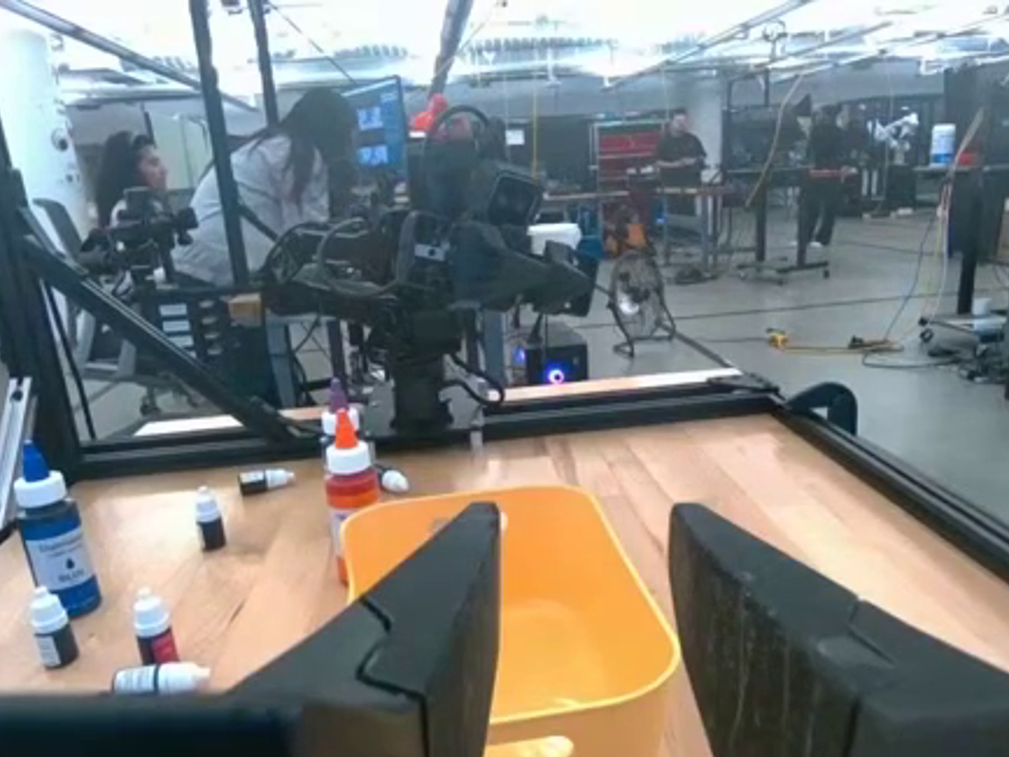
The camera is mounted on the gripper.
**What is the distance between the camera and the bottle at (x=52, y=536)?
A. 46.9 cm
B. 13.5 cm
C. 25.2 cm
D. 7.3 cm**
A

**Estimate the actual length of the bottle at (x=52, y=536).
A. 16.2 cm
B. 11.5 cm**
B

